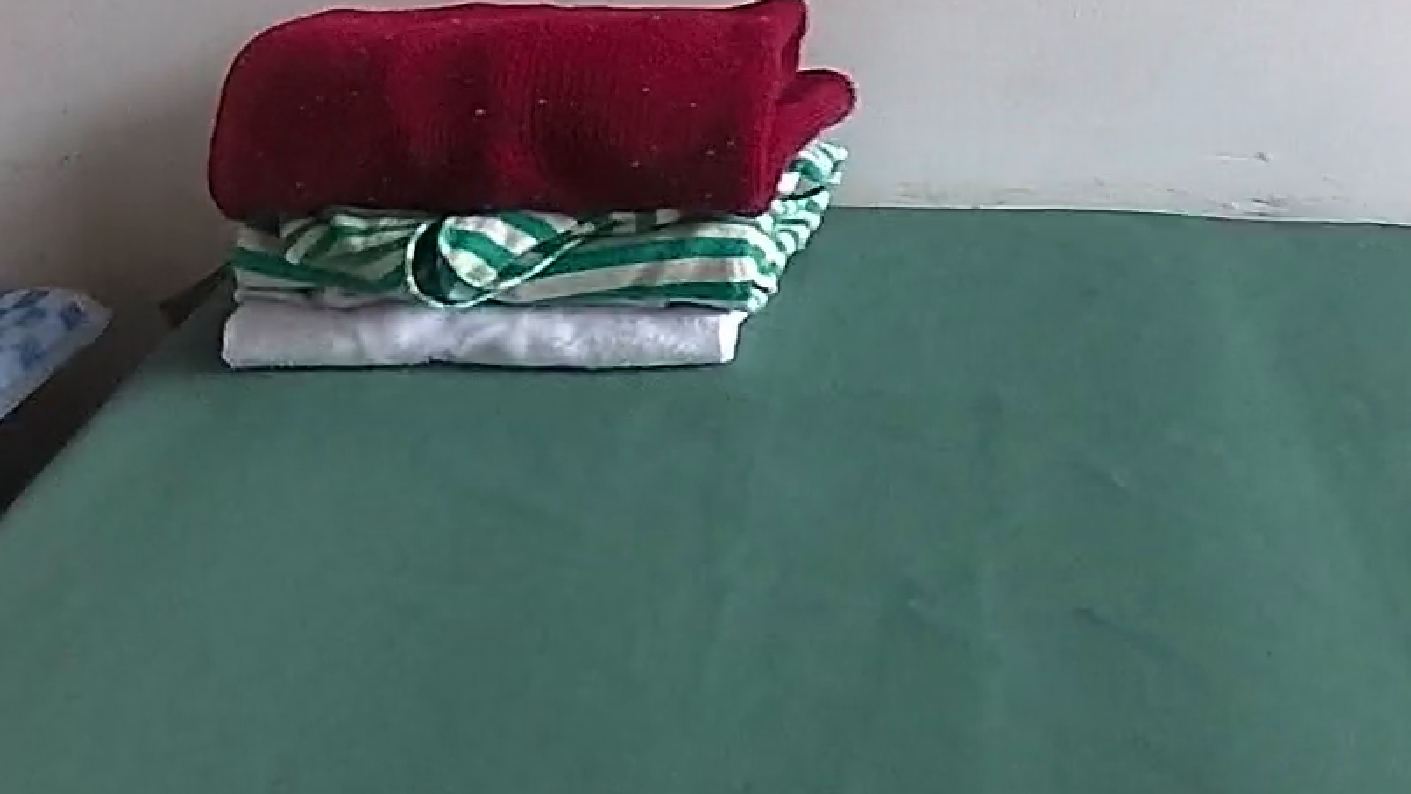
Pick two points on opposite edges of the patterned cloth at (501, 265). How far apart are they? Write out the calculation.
True size ≈ 27.0 cm
Endpoints: (293, 295), (819, 221)
Size in the image = √((819 - 293)² + (295 - 221)²) = 531 px
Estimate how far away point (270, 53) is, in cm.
56.9
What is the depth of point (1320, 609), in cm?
45.3
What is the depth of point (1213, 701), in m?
0.415
